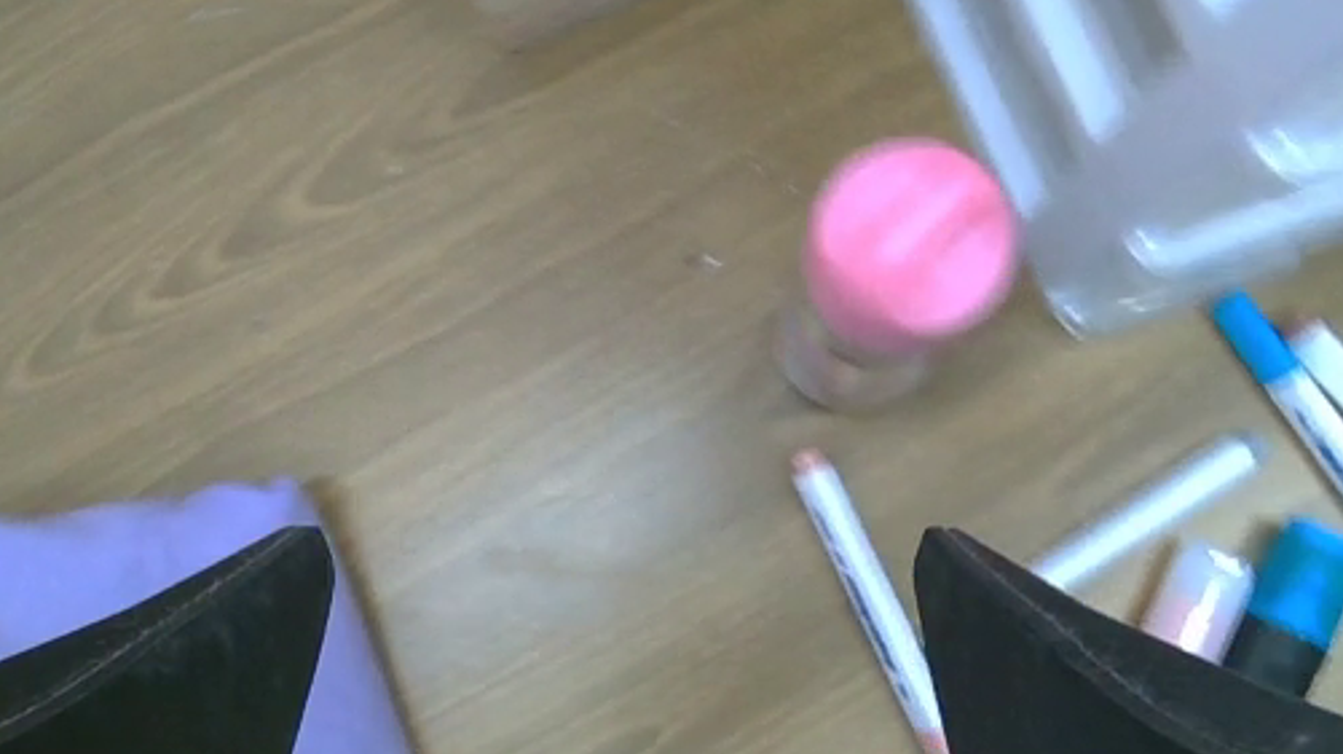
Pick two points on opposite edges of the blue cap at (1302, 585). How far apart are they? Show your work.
True size ≈ 3.2 cm
Opposite edges: (1284, 625), (1328, 530)
Apparent size = √((1328 - 1284)² + (625 - 530)²) = 105 px
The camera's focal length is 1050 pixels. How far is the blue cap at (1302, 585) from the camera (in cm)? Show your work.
Distance from the camera = focal length · true size / apparent size = 1050 · 3.2 / 105 = 32.0 cm
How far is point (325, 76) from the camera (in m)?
0.366
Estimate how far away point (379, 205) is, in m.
0.359
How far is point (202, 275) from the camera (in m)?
0.361
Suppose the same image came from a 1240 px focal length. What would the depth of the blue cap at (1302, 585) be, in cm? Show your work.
Distance from the camera = focal length · true size / apparent size = 1240 · 3.2 / 105 = 37.8 cm
